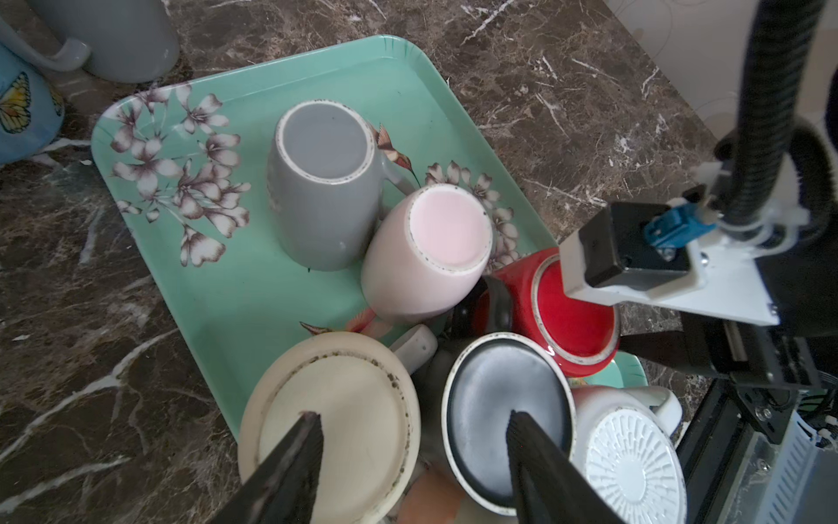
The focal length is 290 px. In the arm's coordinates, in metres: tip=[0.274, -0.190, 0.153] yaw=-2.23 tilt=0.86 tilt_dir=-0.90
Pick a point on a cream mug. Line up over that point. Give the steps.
Cream mug: at (335, 417)
Spot straight below the gripper: (391, 413)
Offset right in the image ~ -0.024 m
Offset up in the image ~ -0.001 m
Image right, in the arm's axes = (cos(yaw), sin(yaw)) = (cos(-2.23), sin(-2.23)) = (-0.612, -0.790)
Image up, in the arm's axes = (-sin(yaw), cos(yaw)) = (0.790, -0.612)
Move = offset right * image right + offset up * image up = -0.024 * (-0.612, -0.790) + (-0.001) * (0.790, -0.612) = (0.014, 0.020) m
Target = tip + move = (0.274, -0.190) + (0.014, 0.020) = (0.288, -0.170) m
Distance to move = sqrt(0.014**2 + 0.020**2) = 0.024 m
Lined up before the move (within 0.02 m)? 0.024 >= 0.02, so no
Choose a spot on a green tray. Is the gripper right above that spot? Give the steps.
Green tray: at (236, 291)
Spot straight below the gripper: (391, 413)
Offset right in the image ~ -0.101 m
Offset up in the image ~ 0.072 m
Image right, in the arm's axes = (cos(yaw), sin(yaw)) = (cos(-2.23), sin(-2.23)) = (-0.612, -0.790)
Image up, in the arm's axes = (-sin(yaw), cos(yaw)) = (0.790, -0.612)
Move = offset right * image right + offset up * image up = -0.101 * (-0.612, -0.790) + 0.072 * (0.790, -0.612) = (0.119, 0.036) m
Target = tip + move = (0.274, -0.190) + (0.119, 0.036) = (0.393, -0.154) m
Distance to move = sqrt(0.119**2 + 0.036**2) = 0.124 m
Lined up (within 0.02 m)? 0.124 >= 0.02, so no
